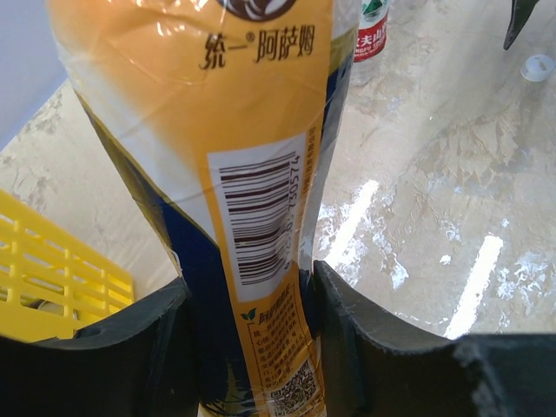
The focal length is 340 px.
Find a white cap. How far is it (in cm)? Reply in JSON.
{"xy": [537, 69], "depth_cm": 37.6}
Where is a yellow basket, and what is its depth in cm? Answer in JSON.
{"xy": [61, 287], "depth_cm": 24.8}
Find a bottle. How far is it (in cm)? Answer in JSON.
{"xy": [371, 35], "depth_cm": 34.9}
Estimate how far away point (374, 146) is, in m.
0.386
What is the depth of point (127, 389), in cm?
6.1
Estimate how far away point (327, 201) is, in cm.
37.0
